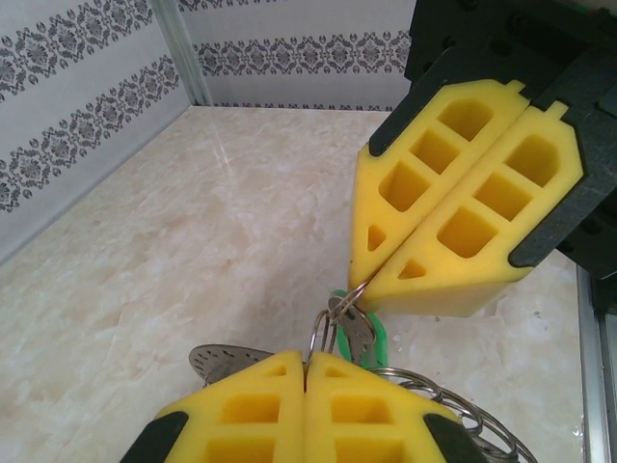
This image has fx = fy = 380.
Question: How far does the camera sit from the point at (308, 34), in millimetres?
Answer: 694

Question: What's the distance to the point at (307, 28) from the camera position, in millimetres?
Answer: 689

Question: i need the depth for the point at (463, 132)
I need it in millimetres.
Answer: 102

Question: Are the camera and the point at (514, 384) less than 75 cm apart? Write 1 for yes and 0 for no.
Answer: 1

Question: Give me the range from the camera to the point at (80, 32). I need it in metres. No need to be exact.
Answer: 0.64

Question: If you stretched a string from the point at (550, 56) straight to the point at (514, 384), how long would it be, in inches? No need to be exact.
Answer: 11

